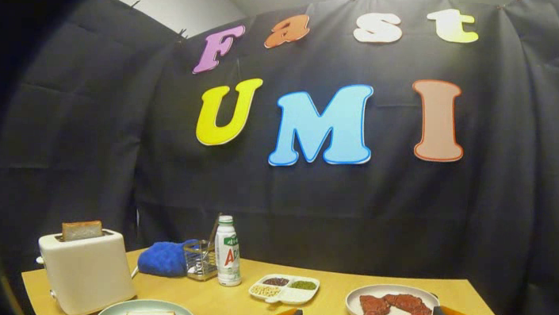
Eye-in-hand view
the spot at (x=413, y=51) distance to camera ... 24.4 inches
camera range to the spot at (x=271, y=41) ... 36.3 inches
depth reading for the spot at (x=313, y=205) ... 26.0 inches
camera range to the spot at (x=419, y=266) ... 19.8 inches
